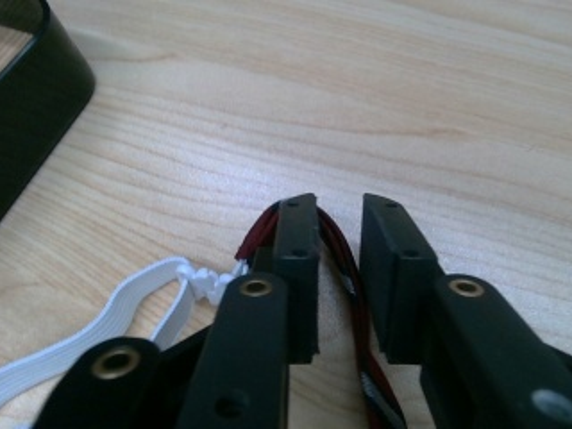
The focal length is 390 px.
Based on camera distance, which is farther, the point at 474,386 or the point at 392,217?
the point at 392,217

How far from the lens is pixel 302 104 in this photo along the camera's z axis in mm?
140

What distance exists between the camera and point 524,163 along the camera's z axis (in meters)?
0.122

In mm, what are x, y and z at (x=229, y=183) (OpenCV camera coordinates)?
(-18, -10, 130)

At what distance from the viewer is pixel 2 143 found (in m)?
0.123

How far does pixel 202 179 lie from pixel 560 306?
11.4 centimetres

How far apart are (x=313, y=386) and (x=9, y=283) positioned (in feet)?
0.320

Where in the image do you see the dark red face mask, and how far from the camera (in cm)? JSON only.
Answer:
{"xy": [349, 269], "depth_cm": 9.4}

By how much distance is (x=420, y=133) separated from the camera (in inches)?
5.15

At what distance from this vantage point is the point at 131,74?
155 mm

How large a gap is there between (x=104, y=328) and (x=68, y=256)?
0.107 feet

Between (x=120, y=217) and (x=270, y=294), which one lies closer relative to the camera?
(x=270, y=294)

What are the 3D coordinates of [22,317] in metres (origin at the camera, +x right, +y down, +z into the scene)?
(-0.078, 0.030, 0.118)

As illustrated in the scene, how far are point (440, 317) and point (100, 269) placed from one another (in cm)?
10.1

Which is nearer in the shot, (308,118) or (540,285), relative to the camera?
(540,285)

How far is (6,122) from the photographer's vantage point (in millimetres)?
122

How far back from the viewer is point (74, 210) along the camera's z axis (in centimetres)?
13.2

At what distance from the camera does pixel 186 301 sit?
0.355 feet
